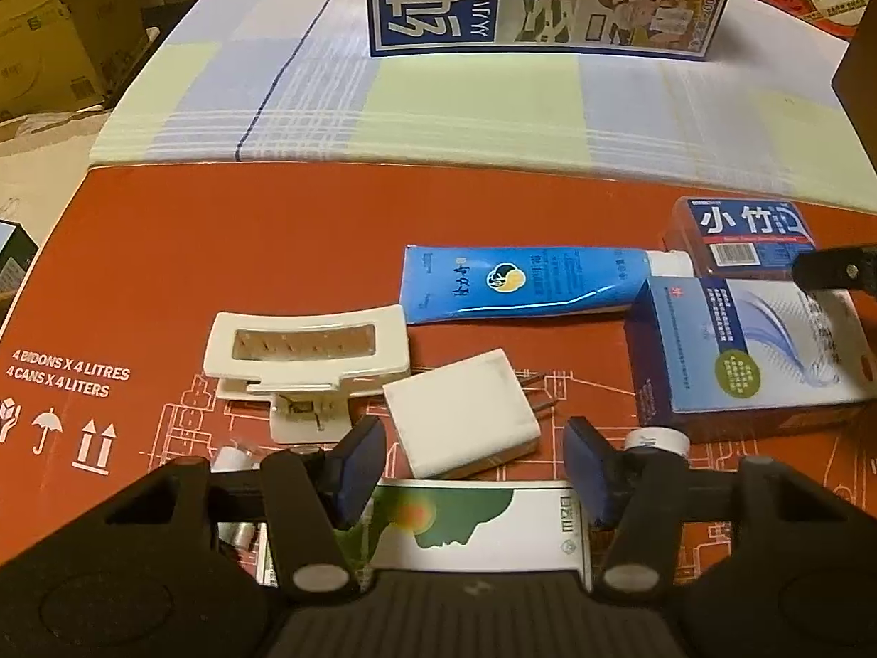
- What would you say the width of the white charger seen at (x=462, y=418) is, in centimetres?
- 5.0cm
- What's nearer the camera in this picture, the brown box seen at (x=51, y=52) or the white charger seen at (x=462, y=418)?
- The white charger
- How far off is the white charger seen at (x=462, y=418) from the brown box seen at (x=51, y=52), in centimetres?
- 108.5cm
